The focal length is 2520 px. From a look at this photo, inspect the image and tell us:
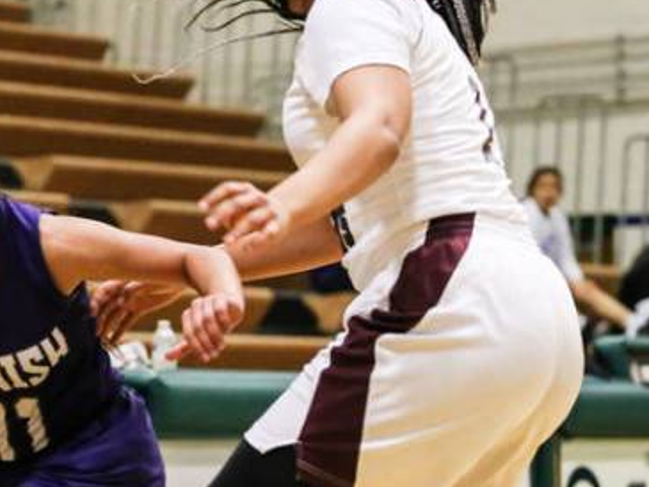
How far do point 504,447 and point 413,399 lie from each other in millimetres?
213

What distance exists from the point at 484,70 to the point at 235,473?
1268 centimetres

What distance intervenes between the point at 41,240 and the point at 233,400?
355cm

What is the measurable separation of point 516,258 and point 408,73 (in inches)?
14.4

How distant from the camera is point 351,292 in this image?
13.6 m

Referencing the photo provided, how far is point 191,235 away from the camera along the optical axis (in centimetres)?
1337

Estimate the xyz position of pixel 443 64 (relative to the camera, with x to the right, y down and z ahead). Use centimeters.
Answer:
(19, -29, 409)

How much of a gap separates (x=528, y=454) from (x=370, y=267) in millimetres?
406

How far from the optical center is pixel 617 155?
1614 centimetres

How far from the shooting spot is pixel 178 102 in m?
15.7

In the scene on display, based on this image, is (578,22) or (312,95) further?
(578,22)

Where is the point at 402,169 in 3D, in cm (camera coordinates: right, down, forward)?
(13, -12, 406)

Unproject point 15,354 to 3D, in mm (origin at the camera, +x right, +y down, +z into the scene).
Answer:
(-511, 183, 4140)

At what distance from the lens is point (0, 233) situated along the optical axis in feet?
13.7

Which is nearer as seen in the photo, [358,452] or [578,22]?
[358,452]

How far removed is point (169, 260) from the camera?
3901mm

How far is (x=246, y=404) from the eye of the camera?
7693 millimetres

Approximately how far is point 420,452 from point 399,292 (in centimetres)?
26

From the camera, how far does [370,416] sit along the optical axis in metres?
3.96

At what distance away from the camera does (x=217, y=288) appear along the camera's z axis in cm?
364
